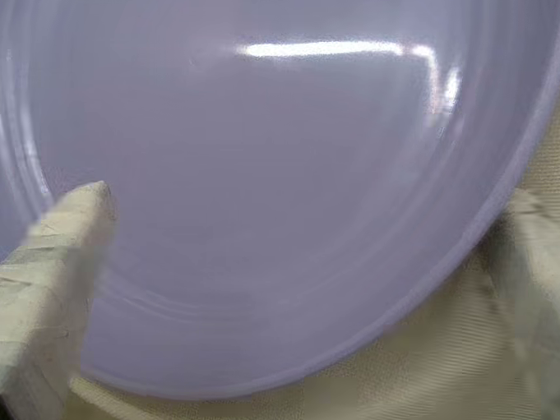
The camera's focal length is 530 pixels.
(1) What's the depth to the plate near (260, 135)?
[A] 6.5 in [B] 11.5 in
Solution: A
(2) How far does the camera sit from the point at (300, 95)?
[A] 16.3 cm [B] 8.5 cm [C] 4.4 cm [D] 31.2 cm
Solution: A
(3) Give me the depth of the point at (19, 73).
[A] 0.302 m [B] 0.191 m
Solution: B
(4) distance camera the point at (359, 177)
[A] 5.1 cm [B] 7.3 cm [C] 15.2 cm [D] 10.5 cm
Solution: C
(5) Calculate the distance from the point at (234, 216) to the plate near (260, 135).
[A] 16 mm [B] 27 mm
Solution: B
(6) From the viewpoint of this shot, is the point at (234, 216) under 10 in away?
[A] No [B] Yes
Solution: B
